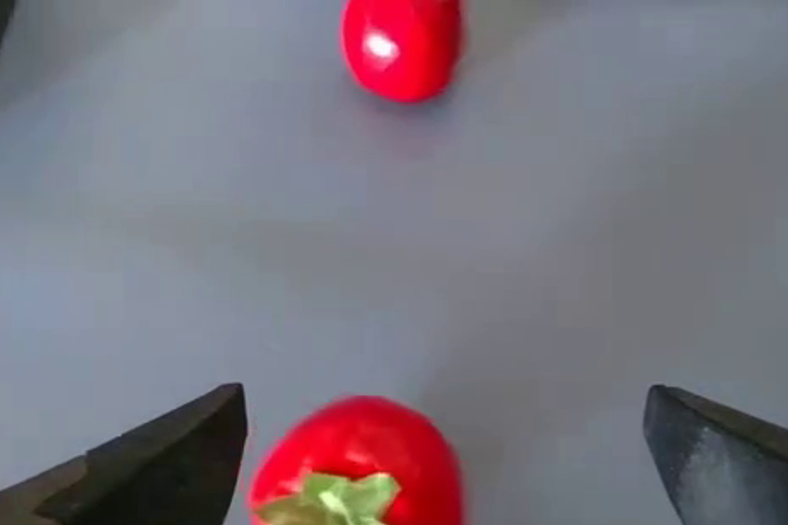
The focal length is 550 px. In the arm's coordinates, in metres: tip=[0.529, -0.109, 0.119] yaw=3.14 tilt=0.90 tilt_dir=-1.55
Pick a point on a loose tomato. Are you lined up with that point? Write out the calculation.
Loose tomato: at (357, 501)
Going straight down, the gripper lands at: (438, 494)
Offset right in the image ≈ -0.023 m
Offset up in the image ≈ -0.005 m
Image right, in the arm's axes = (cos(yaw), sin(yaw)) = (cos(3.14), sin(3.14)) = (-1.000, 0.002)
Image up, in the arm's axes = (-sin(yaw), cos(yaw)) = (-0.002, -1.000)
Move = offset right · image right + offset up · image up = -0.023 · (-1.000, 0.002) + (-0.005) · (-0.002, -1.000) = (0.023, 0.005) m
Goal = tip + move = (0.529, -0.109) + (0.023, 0.005) = (0.552, -0.104) m
Distance to move = √(0.023² + 0.005²) = 0.024 m
Lined up (within 0.02 m)? 0.024 ≥ 0.02, so no
